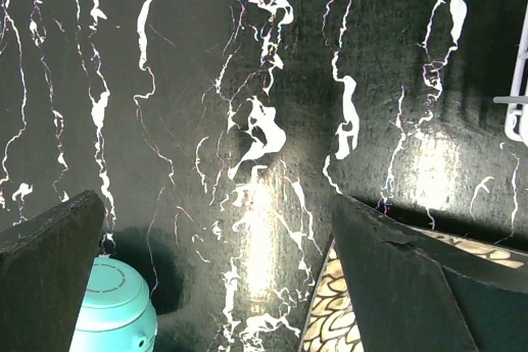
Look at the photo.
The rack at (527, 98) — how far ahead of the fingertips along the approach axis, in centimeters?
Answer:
9cm more.
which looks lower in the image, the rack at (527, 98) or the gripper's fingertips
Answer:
The gripper's fingertips are lower in the image.
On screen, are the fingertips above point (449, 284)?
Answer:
Yes.
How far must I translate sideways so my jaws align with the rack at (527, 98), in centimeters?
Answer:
Close to 18cm to the right.
